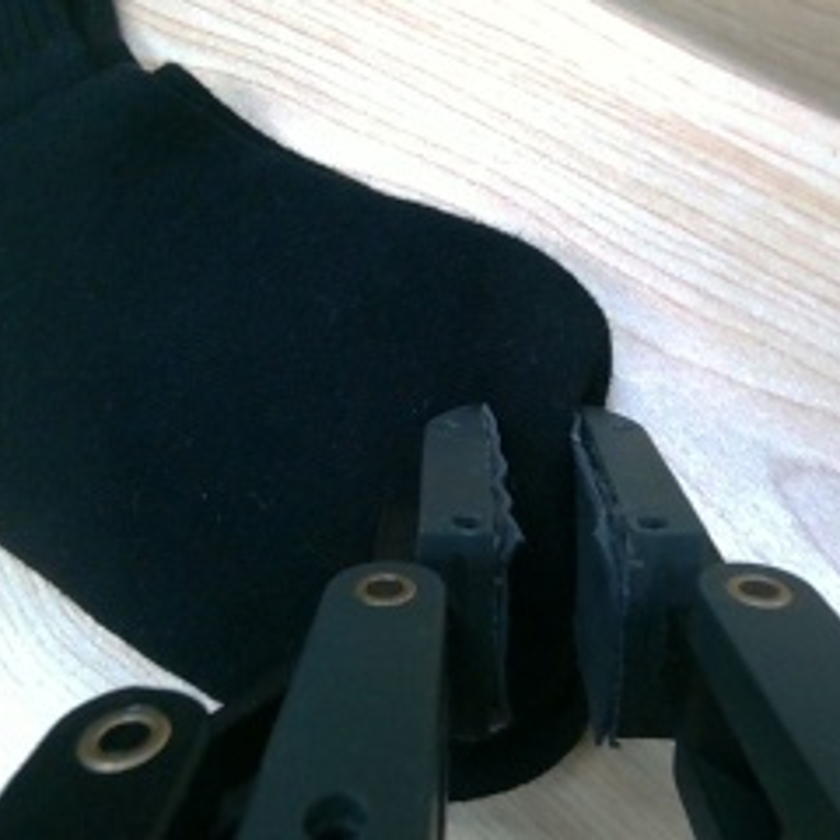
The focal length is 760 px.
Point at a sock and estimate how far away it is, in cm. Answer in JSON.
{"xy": [124, 323], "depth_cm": 12.7}
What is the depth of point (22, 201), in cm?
14.3
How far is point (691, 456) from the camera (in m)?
0.115
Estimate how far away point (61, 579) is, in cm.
11.6
